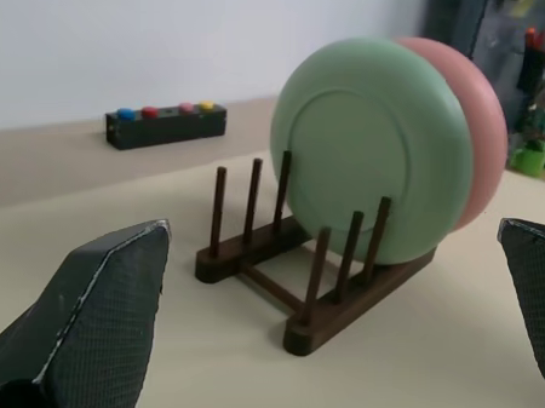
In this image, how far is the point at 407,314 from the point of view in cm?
39.6

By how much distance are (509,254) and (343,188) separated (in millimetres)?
290

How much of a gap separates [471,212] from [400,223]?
0.217ft

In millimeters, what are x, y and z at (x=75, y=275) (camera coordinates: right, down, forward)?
(-29, 11, 71)

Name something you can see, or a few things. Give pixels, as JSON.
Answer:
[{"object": "black button box", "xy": [166, 125]}]

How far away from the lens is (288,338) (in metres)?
0.335

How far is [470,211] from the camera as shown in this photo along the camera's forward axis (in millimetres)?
381

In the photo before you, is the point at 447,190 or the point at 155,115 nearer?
the point at 447,190

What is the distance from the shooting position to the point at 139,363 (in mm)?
86

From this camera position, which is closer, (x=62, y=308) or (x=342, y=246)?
(x=62, y=308)

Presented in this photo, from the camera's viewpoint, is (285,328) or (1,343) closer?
(1,343)

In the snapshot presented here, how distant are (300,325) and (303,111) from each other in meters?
0.170

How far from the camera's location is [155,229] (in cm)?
9.7

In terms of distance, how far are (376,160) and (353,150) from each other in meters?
0.021

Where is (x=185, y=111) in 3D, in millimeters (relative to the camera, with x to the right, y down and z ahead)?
(-124, -133, 692)

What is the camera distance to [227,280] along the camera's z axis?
0.409 m

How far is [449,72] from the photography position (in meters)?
0.382

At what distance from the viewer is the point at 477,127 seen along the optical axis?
37.4 cm
